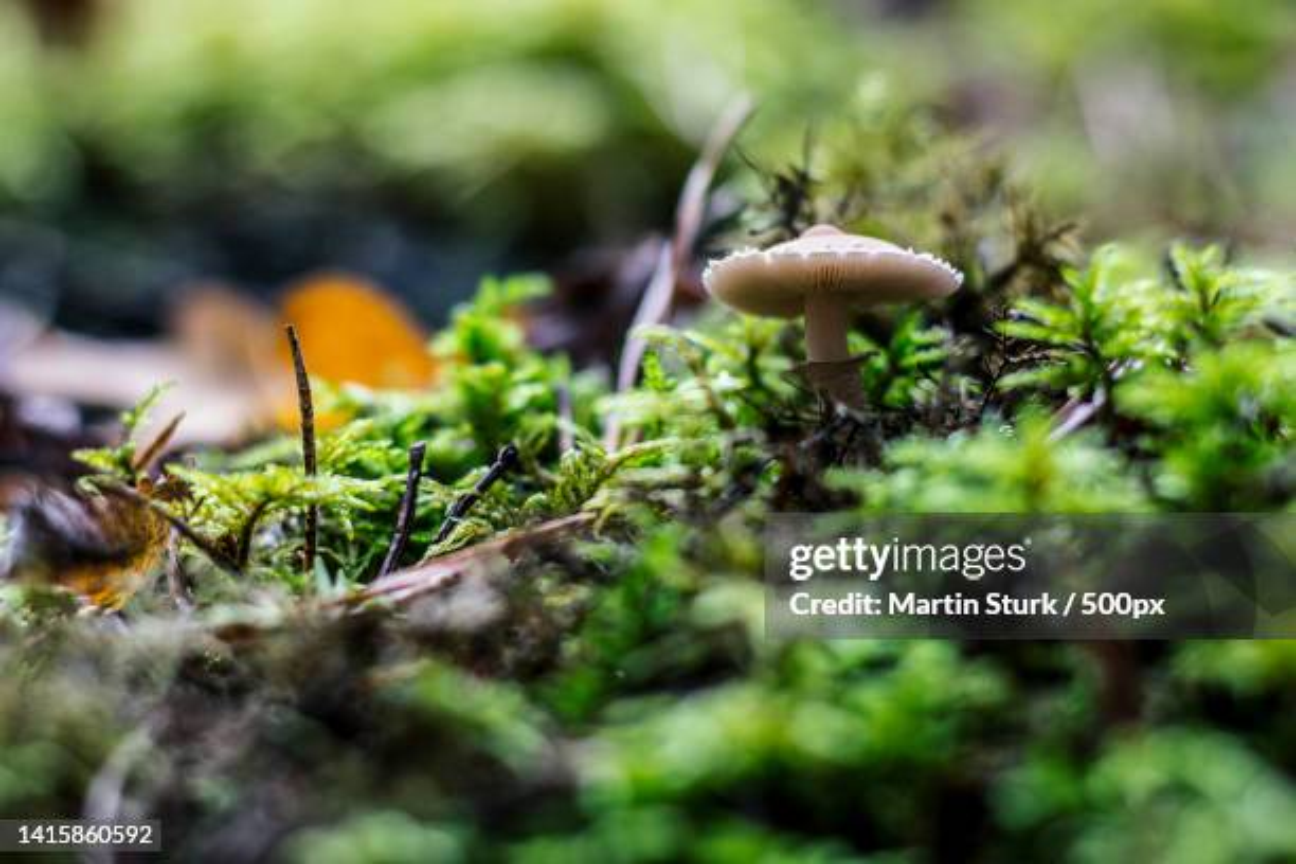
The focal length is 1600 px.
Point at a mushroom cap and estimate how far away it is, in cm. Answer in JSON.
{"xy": [826, 274], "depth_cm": 17.5}
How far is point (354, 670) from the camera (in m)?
0.147
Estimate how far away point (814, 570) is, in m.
0.149
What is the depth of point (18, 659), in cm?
15.5
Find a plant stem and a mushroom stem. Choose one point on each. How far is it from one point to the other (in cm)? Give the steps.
Plant stem: at (306, 445), depth ≈ 17.2 cm
Mushroom stem: at (831, 350), depth ≈ 18.1 cm
Difference across the image ≈ 5.9 cm
Depth difference = 18.1 - 17.2 = 0.9 cm
Straight-line distance = √(difference across the image² + depth difference²) = √(5.9² + 0.9²) = 6.0 cm
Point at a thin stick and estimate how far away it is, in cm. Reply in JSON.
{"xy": [676, 248], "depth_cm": 24.1}
